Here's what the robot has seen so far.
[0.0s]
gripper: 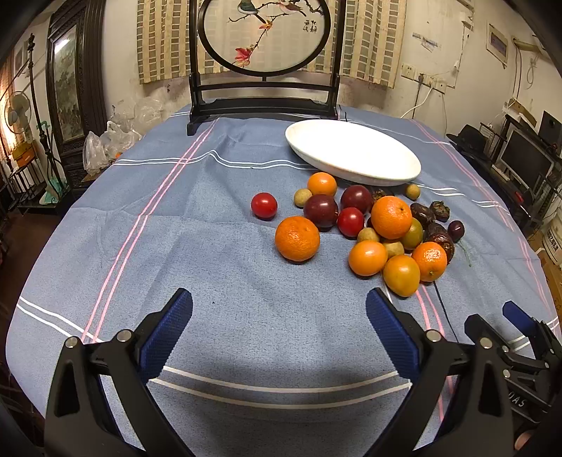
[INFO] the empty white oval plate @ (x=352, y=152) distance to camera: 0.38 meters.
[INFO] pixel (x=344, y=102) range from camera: 1.03 meters.
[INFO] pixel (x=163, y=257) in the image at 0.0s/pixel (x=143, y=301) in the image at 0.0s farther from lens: Pixel (x=163, y=257) in the image at 0.0s.
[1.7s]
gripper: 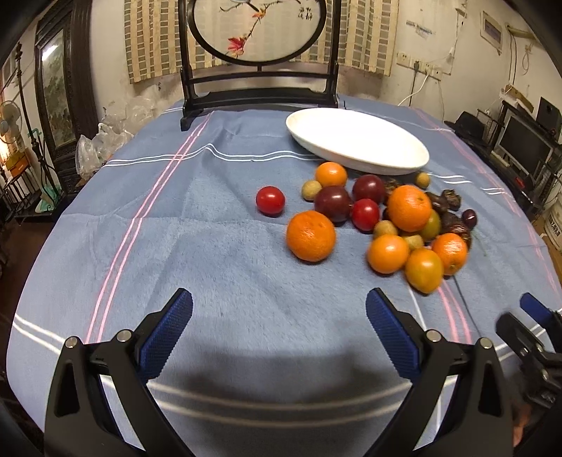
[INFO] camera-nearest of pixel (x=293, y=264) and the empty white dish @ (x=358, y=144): Pixel (x=293, y=264).
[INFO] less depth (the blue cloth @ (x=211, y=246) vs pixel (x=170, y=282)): Pixel (x=170, y=282).
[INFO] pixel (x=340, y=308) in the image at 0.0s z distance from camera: 0.17 meters.
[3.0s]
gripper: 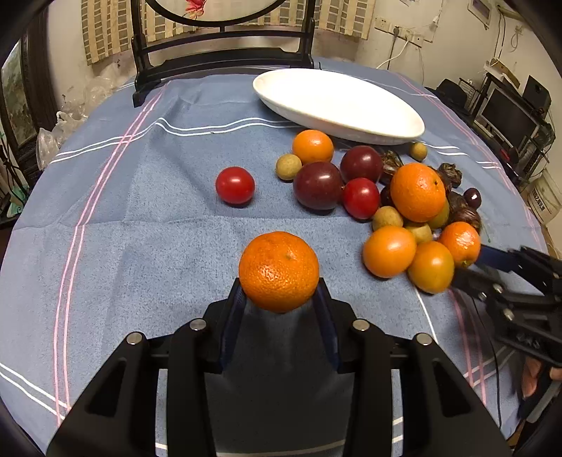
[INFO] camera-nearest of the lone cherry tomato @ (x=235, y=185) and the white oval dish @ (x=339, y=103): The lone cherry tomato.
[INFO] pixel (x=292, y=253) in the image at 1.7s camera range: 0.19 meters.
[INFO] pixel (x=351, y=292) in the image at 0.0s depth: 0.19 meters.
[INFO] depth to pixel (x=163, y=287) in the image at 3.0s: 0.12 meters.
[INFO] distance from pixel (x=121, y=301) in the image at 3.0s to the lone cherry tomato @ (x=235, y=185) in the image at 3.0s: 0.12 meters.
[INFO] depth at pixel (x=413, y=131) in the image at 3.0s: 0.23 meters.
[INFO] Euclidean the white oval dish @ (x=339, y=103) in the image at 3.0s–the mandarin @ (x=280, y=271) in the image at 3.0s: 0.30 meters.
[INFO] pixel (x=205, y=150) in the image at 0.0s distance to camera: 0.36 meters.
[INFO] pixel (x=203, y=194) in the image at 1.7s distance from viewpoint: 0.23 meters.
